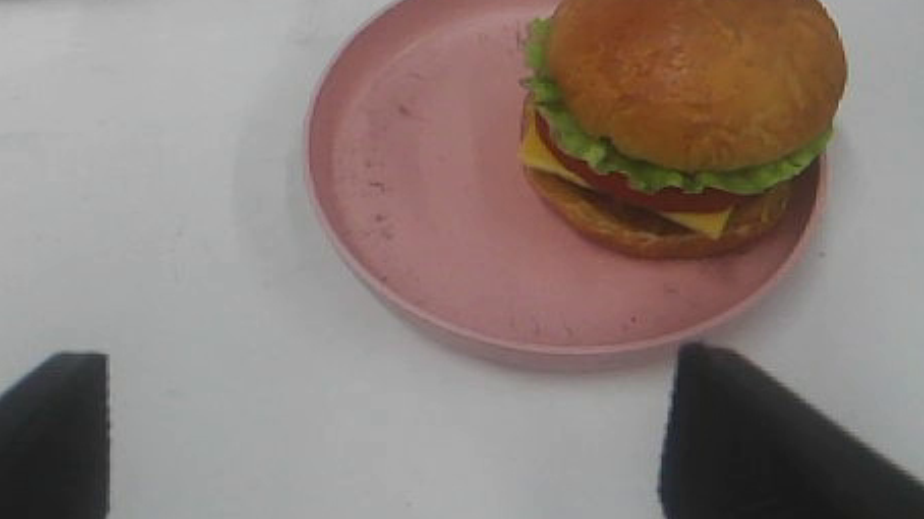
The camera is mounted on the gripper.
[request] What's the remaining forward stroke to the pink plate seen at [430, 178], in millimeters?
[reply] about 307 mm
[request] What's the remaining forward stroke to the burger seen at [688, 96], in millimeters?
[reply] about 223 mm
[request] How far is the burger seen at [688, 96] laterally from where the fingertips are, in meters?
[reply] right by 0.106 m
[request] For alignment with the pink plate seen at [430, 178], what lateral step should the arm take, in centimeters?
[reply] right by 2.5 cm
